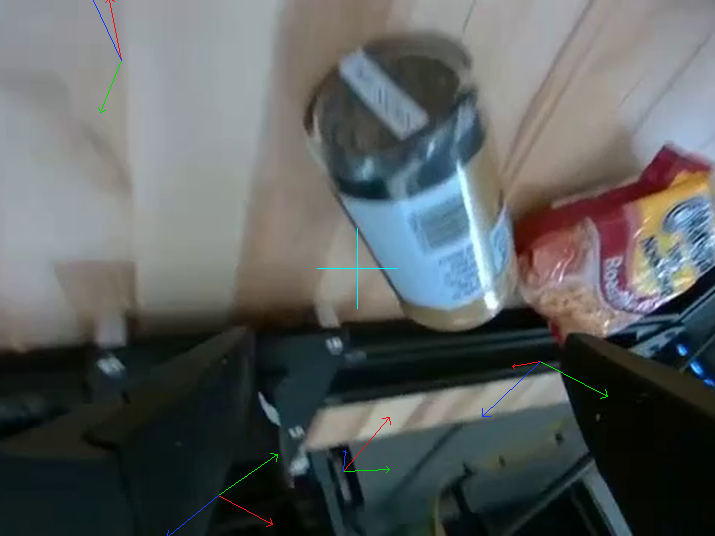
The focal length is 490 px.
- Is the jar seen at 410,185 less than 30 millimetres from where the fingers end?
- Nope
